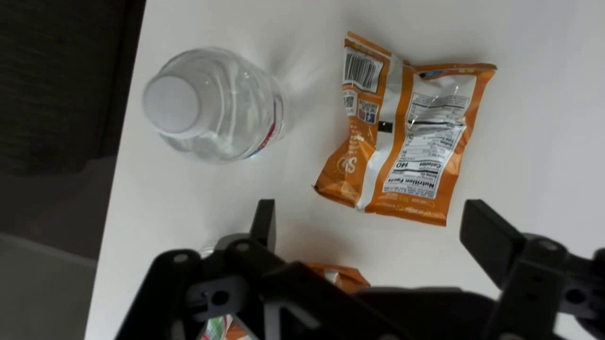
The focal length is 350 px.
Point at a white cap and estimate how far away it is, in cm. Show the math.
Location: (171, 100)
Edges: (162, 76), (181, 137)
Apparent size = sqrt((181 - 162)^2 + (137 - 76)^2) = 64 px
True size ≈ 2.5 cm
Depth = focal length * true size / apparent size = 350 * 2.5 / 64 = 13.7 cm
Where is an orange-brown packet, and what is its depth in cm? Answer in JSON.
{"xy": [343, 275], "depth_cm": 32.6}
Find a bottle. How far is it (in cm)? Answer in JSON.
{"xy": [217, 103], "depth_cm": 14.7}
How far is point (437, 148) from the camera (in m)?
0.32
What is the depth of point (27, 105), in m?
0.69
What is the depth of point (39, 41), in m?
0.66
